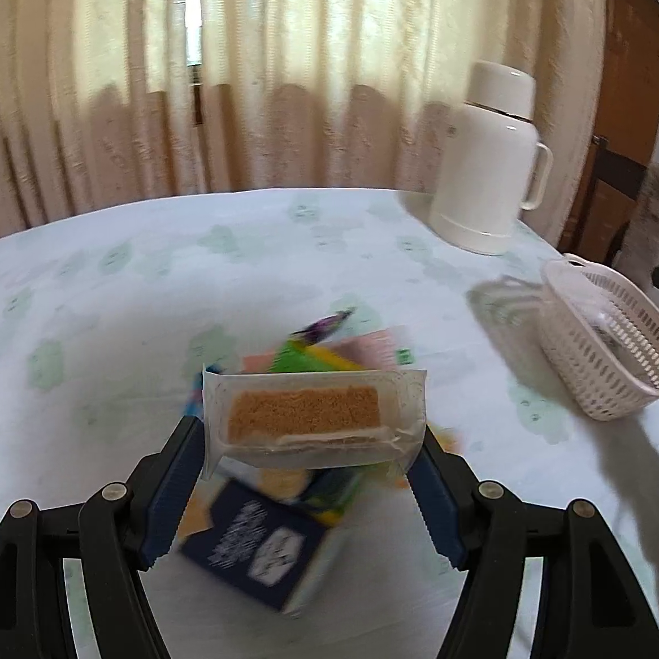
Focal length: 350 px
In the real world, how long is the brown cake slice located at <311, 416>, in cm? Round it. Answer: Best guess, 5 centimetres.
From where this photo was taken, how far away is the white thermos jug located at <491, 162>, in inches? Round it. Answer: 13 inches or so.
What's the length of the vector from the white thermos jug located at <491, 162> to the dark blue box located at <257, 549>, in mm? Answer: Around 429 millimetres.
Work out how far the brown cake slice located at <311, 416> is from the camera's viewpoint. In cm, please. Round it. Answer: The brown cake slice located at <311, 416> sits about 10 centimetres away.
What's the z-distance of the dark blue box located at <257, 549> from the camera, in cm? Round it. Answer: It's roughly 14 centimetres from the lens.
